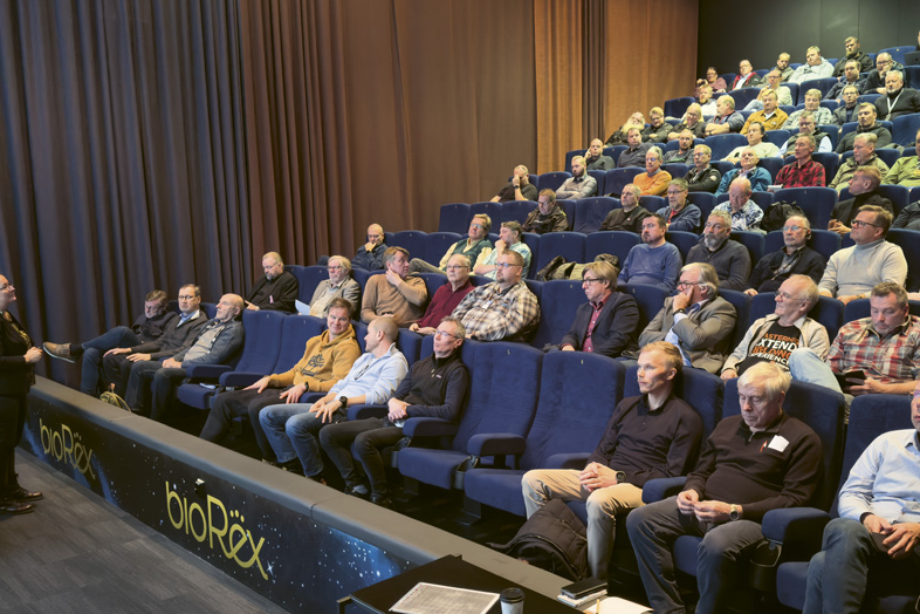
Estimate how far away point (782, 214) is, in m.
4.465
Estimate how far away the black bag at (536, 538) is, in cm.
231.4
